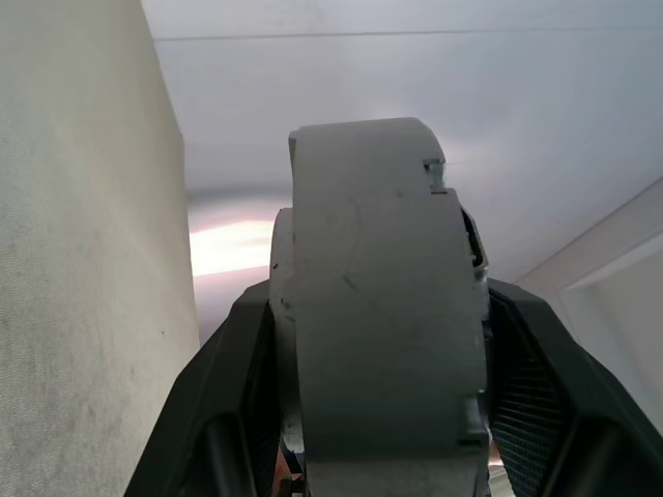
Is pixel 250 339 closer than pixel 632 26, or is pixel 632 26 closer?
pixel 250 339

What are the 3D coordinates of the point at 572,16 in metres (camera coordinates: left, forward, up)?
(-0.487, 0.831, 0.477)

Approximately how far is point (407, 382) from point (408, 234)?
2.5 cm

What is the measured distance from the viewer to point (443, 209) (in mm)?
75

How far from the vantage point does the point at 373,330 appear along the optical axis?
0.066 metres

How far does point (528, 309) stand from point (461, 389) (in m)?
0.023

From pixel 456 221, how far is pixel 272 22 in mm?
864

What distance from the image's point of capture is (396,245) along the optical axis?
7.1 cm

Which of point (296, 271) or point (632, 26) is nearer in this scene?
point (296, 271)

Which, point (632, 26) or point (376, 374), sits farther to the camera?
point (632, 26)

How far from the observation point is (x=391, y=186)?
3.09 inches

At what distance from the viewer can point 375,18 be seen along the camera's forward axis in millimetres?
810

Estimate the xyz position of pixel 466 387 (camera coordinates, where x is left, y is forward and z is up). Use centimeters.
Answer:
(-2.1, 6.4, -2.2)

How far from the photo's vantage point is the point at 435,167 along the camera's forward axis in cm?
8.1

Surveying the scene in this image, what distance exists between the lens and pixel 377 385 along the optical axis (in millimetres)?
64

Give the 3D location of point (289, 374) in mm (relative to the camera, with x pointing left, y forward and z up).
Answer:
(8, 75, -23)

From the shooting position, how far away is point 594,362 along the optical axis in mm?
66

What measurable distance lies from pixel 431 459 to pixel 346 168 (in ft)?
0.175

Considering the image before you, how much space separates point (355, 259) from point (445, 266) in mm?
15

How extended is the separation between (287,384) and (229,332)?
0.014m

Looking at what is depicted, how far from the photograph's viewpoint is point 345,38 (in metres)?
0.831
